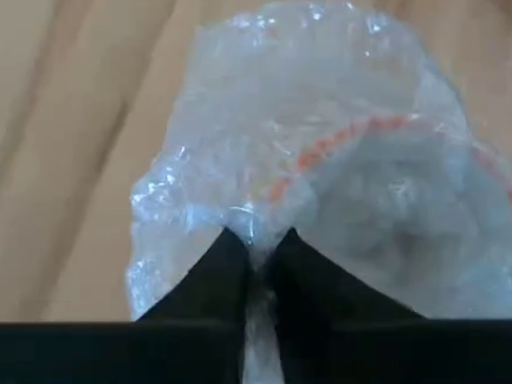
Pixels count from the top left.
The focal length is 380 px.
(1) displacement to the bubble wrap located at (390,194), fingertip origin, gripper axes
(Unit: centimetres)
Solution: right by 4, up by 1, forward by 1
